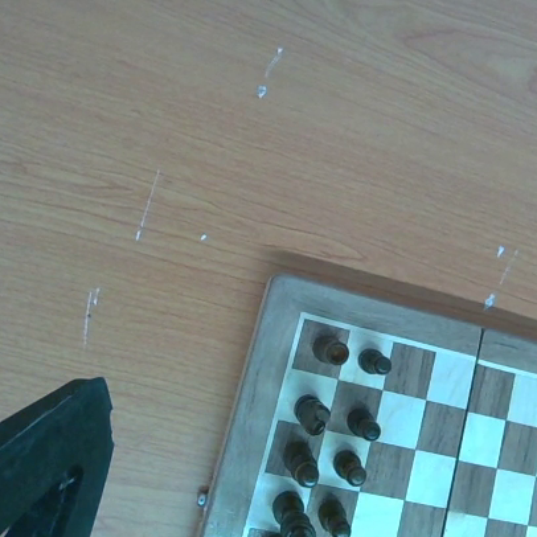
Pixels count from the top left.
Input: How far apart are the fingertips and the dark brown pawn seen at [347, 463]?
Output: Approximately 23.2 centimetres
